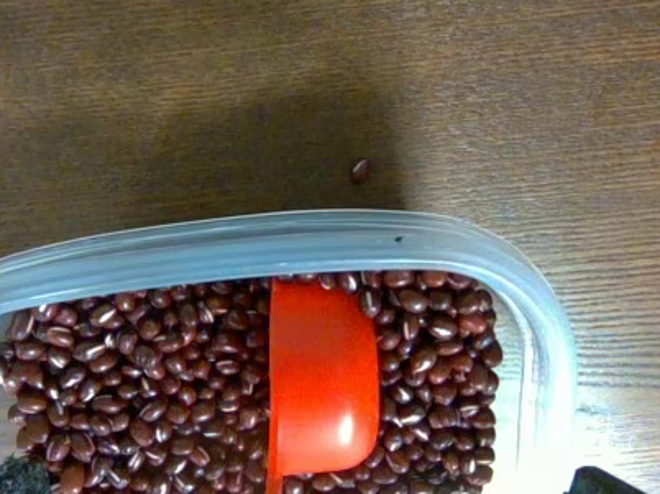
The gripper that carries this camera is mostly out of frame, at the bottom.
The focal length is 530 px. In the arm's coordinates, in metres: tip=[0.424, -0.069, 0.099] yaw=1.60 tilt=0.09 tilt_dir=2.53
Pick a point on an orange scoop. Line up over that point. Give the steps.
Orange scoop: pixel (324, 342)
Where the gripper would land: (305, 371)
Error right in the image ≈ 0.005 m
Error up in the image ≈ 0.006 m
Image right, in the arm's axes = (cos(yaw), sin(yaw)) = (cos(1.60), sin(1.60)) = (-0.029, 1.000)
Image up, in the arm's axes = (-sin(yaw), cos(yaw)) = (-1.000, -0.029)
Move = error right · image right + error up · image up = 0.005 · (-0.029, 1.000) + 0.006 · (-1.000, -0.029) = (-0.006, 0.005) m
New position = tip + move = (0.424, -0.069) + (-0.006, 0.005) = (0.418, -0.064) m
Distance to move = √((-0.006)² + 0.005²) = 0.008 m
Lined up to begin with (within 0.02 m)? 0.008 < 0.02, so yes
